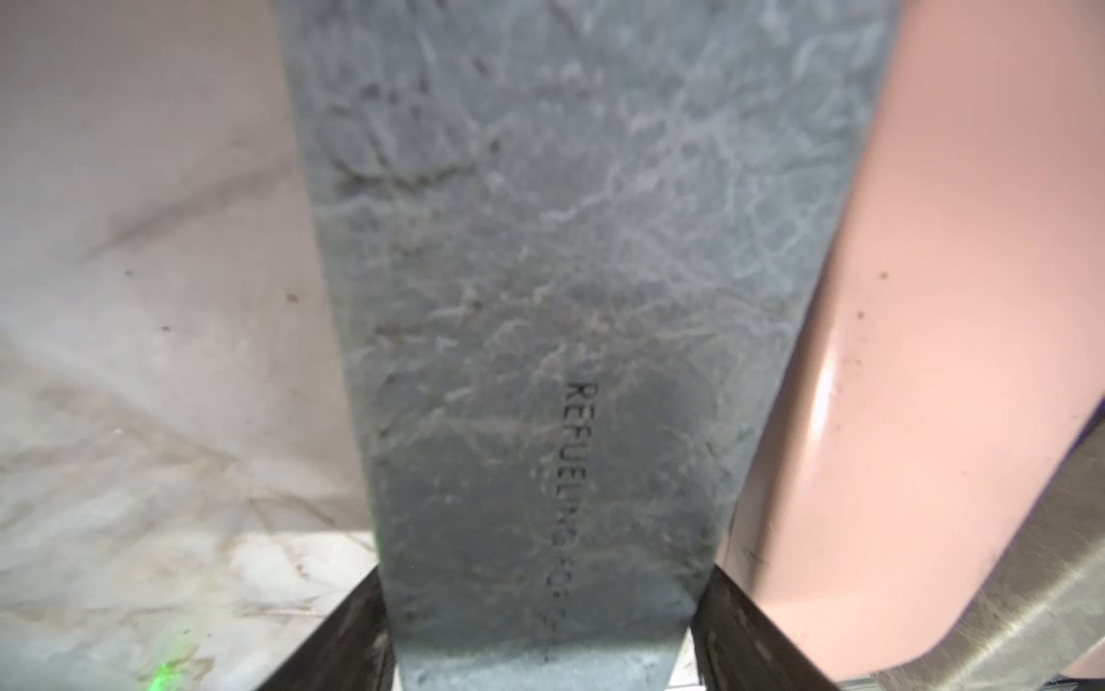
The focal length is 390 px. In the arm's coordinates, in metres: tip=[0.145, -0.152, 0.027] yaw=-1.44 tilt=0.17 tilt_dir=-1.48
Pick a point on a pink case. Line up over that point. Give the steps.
Pink case: at (897, 418)
Going straight down, the gripper lands at: (546, 575)
Gap right in the image ≈ 0.062 m
Gap up in the image ≈ 0.047 m
Image right, in the arm's axes = (cos(yaw), sin(yaw)) = (cos(-1.44), sin(-1.44)) = (0.130, -0.991)
Image up, in the arm's axes = (-sin(yaw), cos(yaw)) = (0.991, 0.130)
Move = gap right × image right + gap up × image up = 0.062 × (0.130, -0.991) + 0.047 × (0.991, 0.130) = (0.055, -0.055) m
New position = tip + move = (0.145, -0.152) + (0.055, -0.055) = (0.200, -0.207) m
Distance to move = √(0.055² + (-0.055)²) = 0.078 m
Lined up before the move (within 0.02 m)? 0.078 ≥ 0.02, so no
